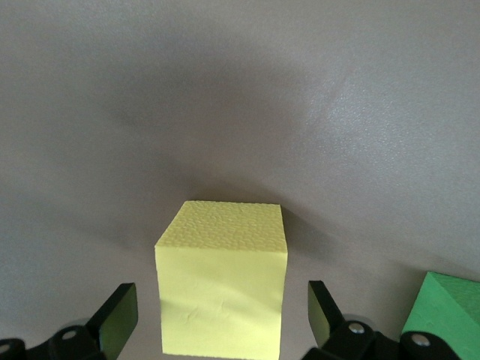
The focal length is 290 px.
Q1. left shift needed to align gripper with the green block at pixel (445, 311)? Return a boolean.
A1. False

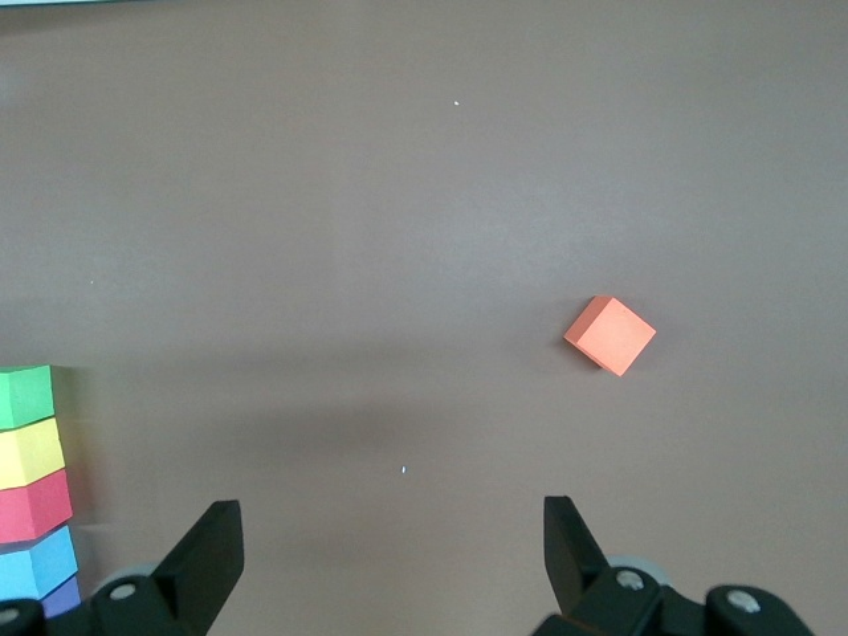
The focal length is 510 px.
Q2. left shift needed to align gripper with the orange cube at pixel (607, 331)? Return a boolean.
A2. False

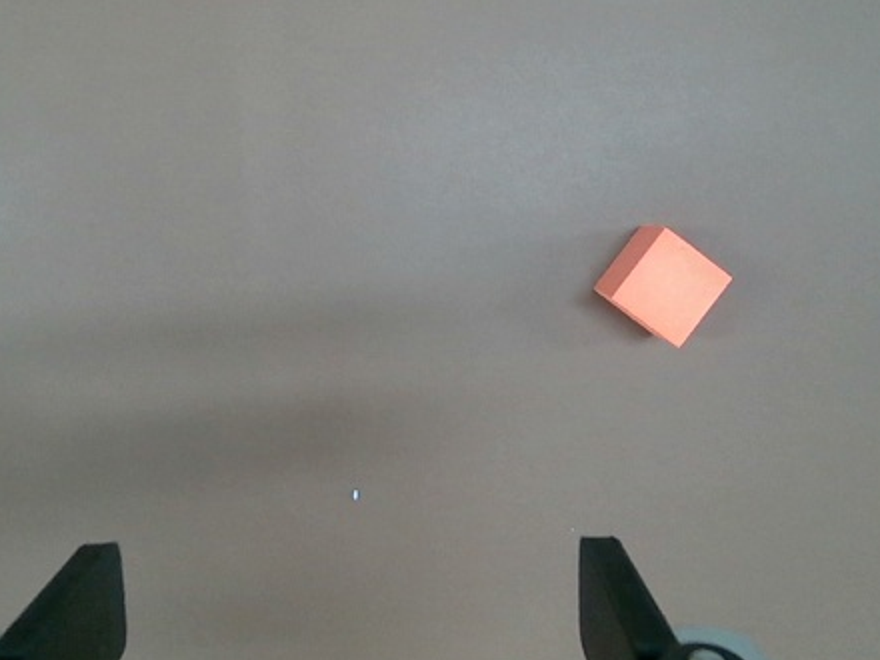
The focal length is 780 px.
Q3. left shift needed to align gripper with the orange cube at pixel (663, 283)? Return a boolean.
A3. False

